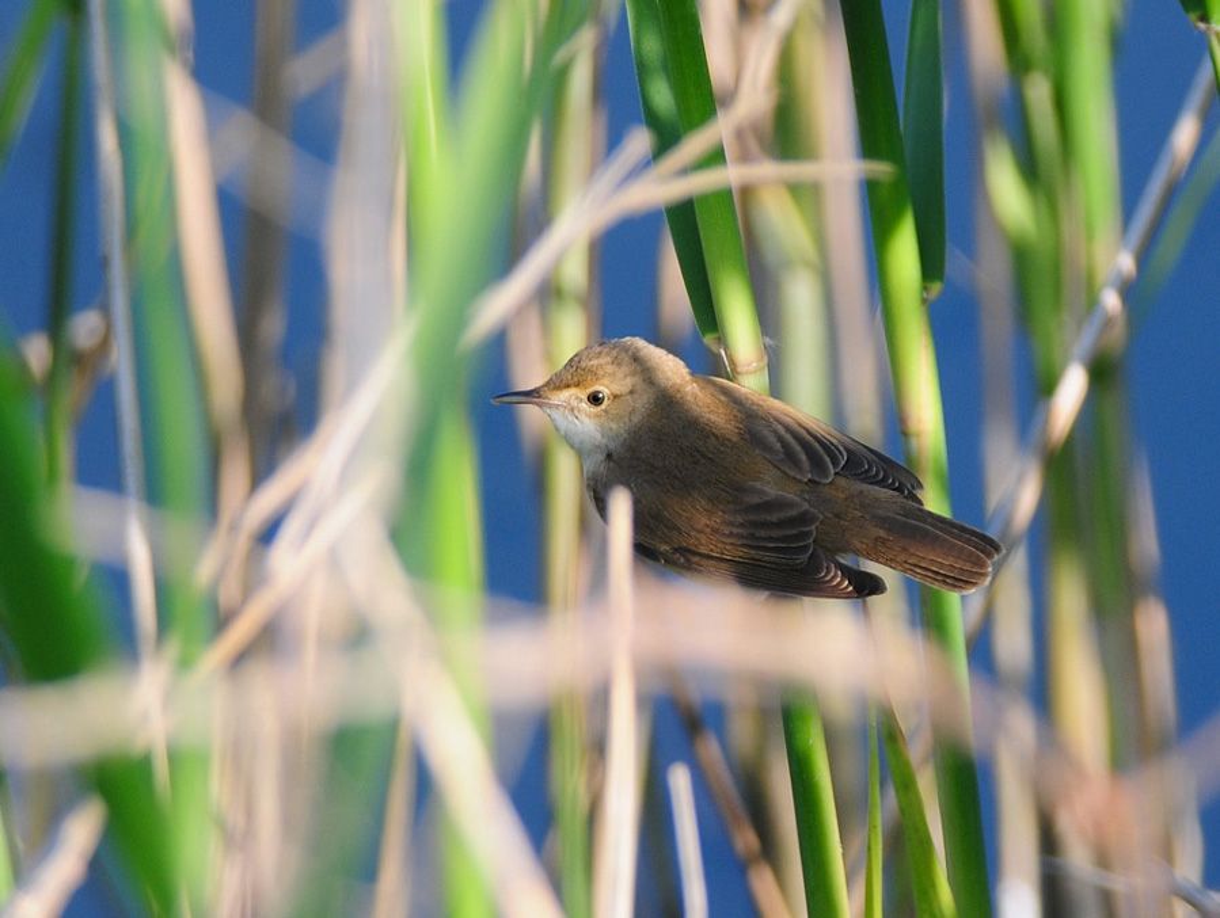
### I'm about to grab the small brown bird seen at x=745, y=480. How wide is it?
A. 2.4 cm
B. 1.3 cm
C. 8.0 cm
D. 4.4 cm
D.

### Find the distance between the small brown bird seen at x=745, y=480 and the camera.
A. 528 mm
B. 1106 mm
A.

